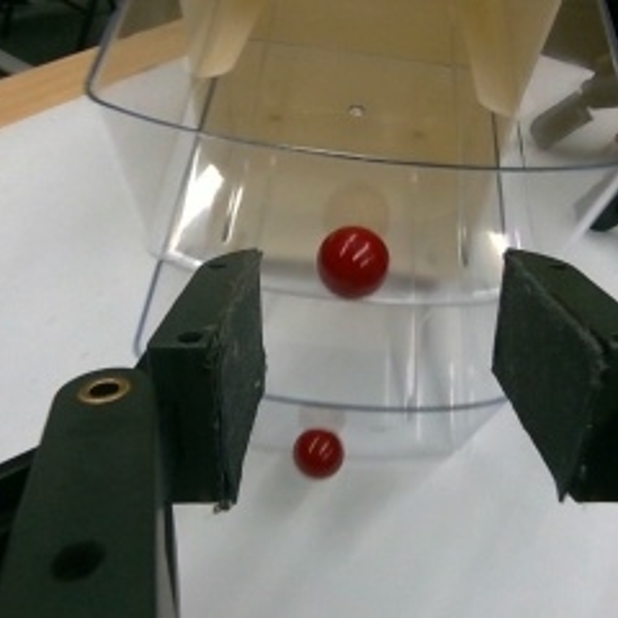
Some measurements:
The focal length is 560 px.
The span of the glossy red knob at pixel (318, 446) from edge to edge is 0.016 m.
